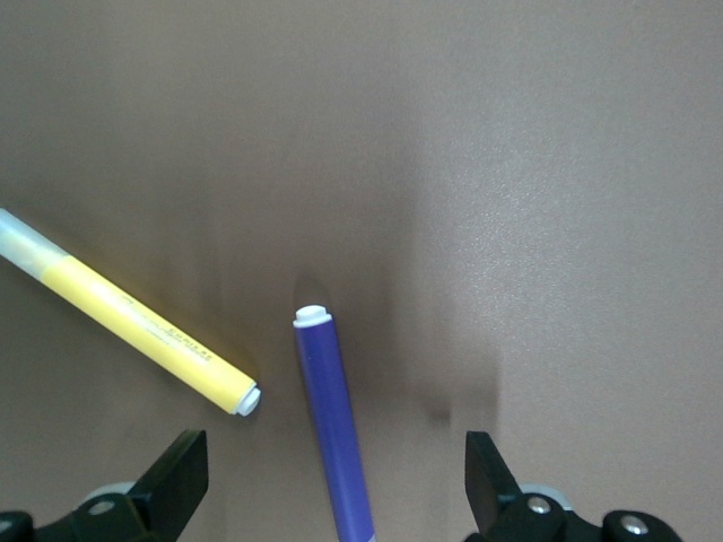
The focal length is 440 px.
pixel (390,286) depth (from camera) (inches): 7
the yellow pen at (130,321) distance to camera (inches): 7
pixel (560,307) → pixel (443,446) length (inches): 3
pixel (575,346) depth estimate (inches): 7
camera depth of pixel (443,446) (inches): 7
